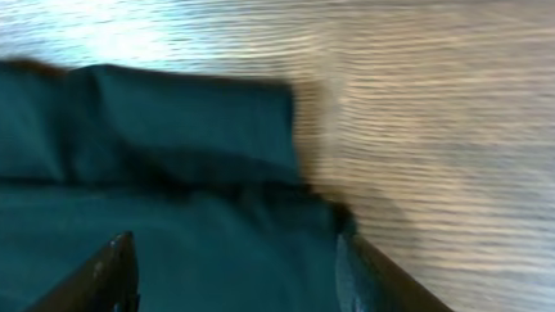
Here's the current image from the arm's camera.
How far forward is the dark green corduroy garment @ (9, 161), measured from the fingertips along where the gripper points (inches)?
approx. 4.9 inches
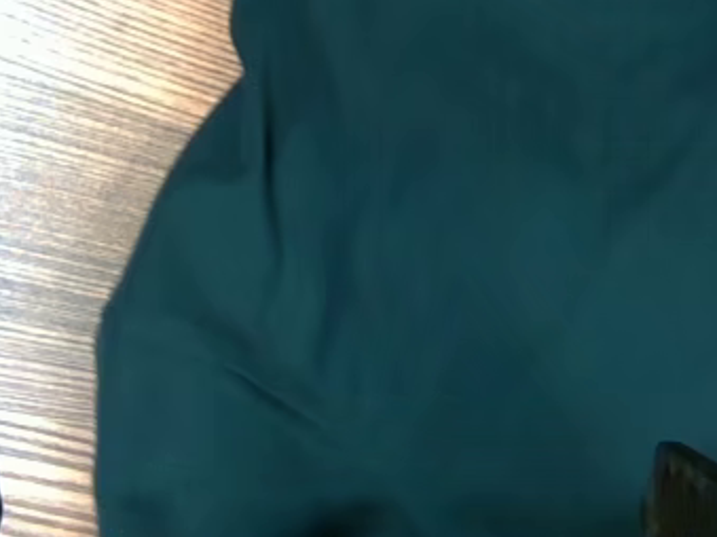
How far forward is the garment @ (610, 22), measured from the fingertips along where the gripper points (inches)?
approx. 9.1 inches
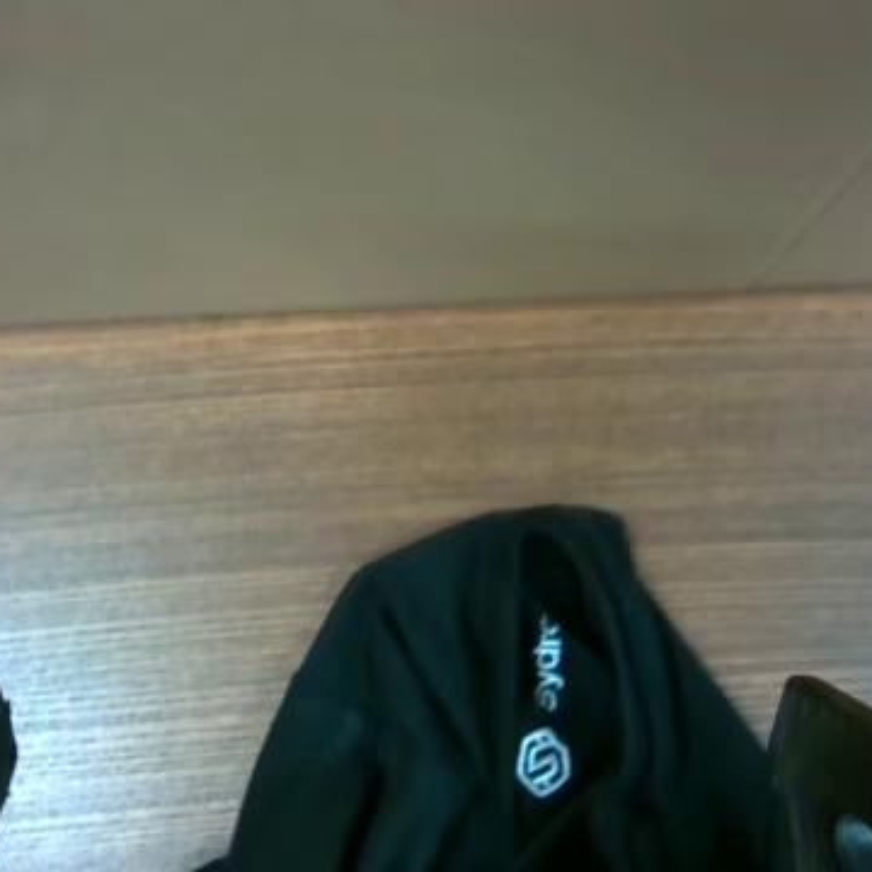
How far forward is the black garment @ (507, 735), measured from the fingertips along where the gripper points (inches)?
approx. 4.4 inches
